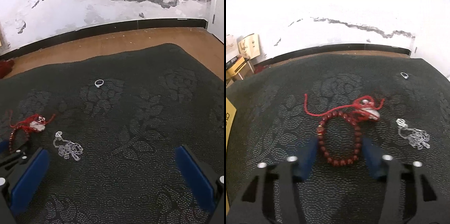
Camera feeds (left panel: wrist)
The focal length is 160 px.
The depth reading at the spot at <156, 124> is 25 cm.
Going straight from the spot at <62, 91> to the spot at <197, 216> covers 35 cm.
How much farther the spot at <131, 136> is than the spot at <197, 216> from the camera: 9 cm.
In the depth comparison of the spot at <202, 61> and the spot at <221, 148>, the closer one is the spot at <221, 148>.
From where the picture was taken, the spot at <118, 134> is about 25 cm away.
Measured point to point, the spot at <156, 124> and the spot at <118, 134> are 7 cm apart.
